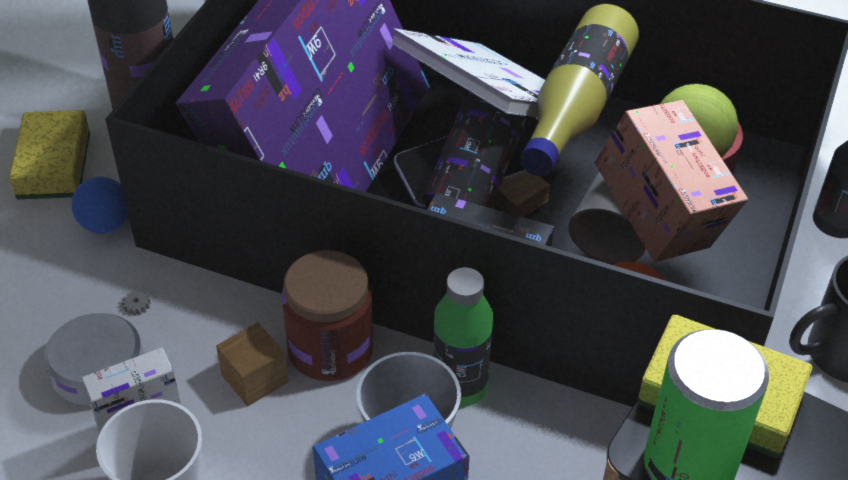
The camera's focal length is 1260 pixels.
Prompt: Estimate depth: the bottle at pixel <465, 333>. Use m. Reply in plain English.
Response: I'd estimate 1.052 m.

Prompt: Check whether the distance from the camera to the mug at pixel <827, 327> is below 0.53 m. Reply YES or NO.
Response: NO.

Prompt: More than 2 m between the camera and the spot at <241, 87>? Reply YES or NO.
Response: NO.

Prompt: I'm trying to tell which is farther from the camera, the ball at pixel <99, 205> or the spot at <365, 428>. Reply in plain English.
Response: the ball at pixel <99, 205>

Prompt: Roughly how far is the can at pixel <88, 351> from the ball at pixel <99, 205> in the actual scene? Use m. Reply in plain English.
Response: About 0.169 m.

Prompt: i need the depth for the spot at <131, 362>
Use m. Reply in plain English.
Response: The camera is 1.044 m from the spot at <131, 362>.

